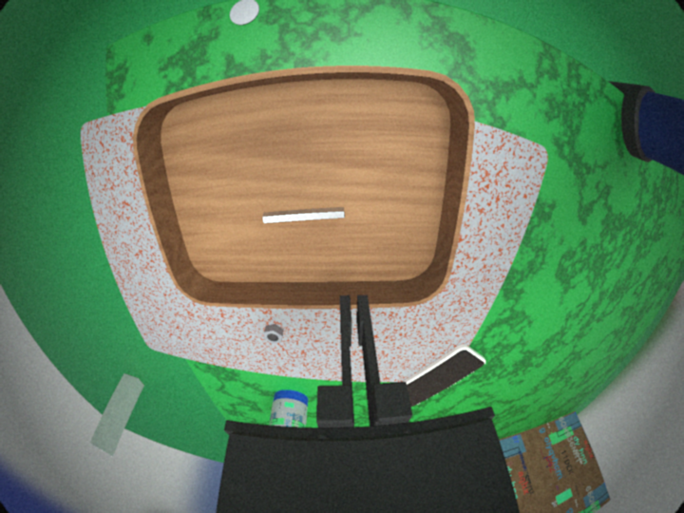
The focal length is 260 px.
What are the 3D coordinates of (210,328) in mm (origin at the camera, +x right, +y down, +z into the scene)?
(-151, 82, 267)

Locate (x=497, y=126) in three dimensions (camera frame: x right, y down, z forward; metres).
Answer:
(0.120, -0.100, 0.160)

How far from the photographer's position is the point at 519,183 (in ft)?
0.593

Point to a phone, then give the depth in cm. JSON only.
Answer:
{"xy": [443, 373], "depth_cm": 30.0}

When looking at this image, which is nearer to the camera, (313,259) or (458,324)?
(313,259)

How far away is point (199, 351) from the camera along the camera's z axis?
29.2 centimetres

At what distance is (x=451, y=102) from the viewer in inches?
5.52

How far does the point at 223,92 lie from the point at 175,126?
0.048 metres

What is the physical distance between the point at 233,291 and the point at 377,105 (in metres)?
0.188

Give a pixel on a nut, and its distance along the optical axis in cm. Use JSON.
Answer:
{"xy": [272, 337], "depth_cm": 26.3}

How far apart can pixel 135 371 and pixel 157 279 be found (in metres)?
2.299

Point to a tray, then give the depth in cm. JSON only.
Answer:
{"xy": [309, 163], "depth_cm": 17.5}

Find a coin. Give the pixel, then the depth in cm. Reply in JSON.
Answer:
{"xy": [244, 11], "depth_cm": 11.6}

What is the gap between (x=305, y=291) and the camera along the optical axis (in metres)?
0.217

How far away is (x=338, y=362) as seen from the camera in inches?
11.55

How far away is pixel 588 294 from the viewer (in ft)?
0.831

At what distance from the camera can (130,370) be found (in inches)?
63.11

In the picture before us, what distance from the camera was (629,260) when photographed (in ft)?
0.738

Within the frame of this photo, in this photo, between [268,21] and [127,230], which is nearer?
[268,21]

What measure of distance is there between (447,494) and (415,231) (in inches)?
6.99

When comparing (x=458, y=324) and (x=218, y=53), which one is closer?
(x=218, y=53)
